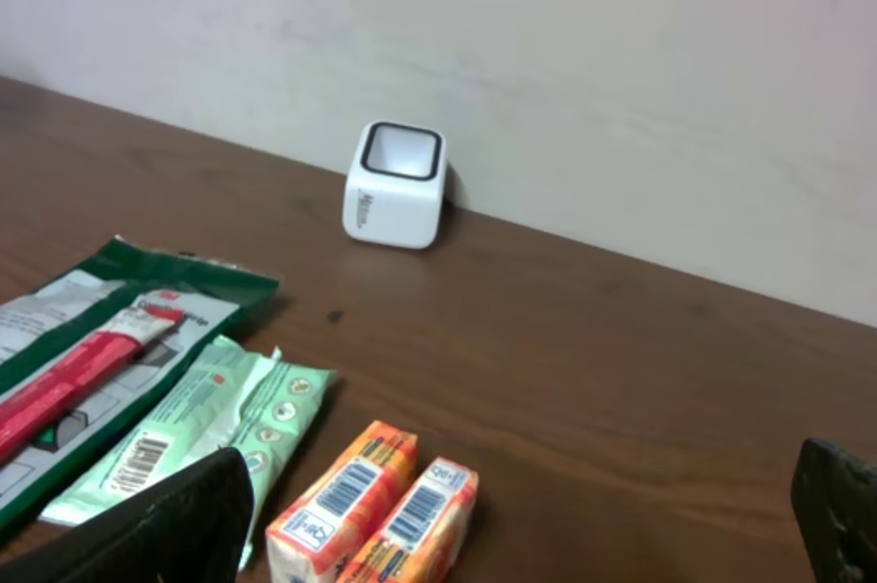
> Measured horizontally, which is nearer the right border of the photo: the pale green packet at pixel (196, 434) or the white scanner cube at pixel (395, 184)?
the white scanner cube
> Which of the two gets the larger horizontal pixel coordinate, the white scanner cube at pixel (395, 184) or the red tube at pixel (70, 380)?
the white scanner cube
> If the photo were flipped upside down, which of the white scanner cube at pixel (395, 184) or the red tube at pixel (70, 380) would end up nearer the bottom edge?
the white scanner cube
> Turn the image a quarter turn counterclockwise. Which of the white scanner cube at pixel (395, 184) or the red tube at pixel (70, 380) would then be further right?
the red tube
> From the camera's view, does the pale green packet at pixel (196, 434) add to the count of things on the gripper's right side?
no
